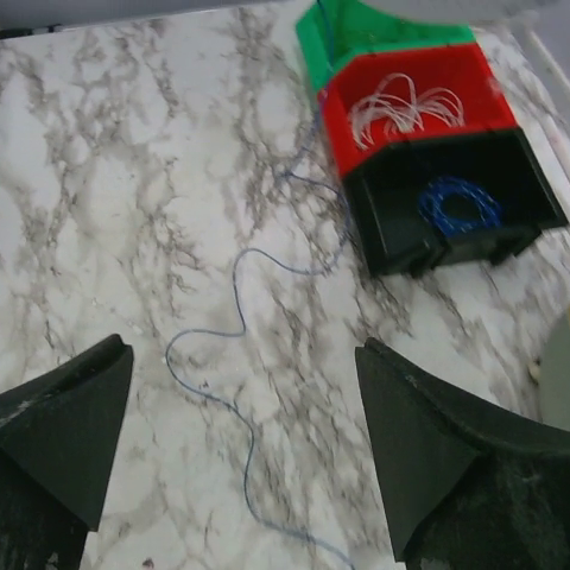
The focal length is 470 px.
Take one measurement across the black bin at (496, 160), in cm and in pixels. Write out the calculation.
Real size: about 18.5 cm
Edge pixels: (354, 217), (550, 187)
Apparent size = sqrt((550 - 354)^2 + (217 - 187)^2) = 198 px
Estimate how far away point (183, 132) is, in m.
0.559
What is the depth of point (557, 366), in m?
0.383
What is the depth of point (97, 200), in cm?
51.9
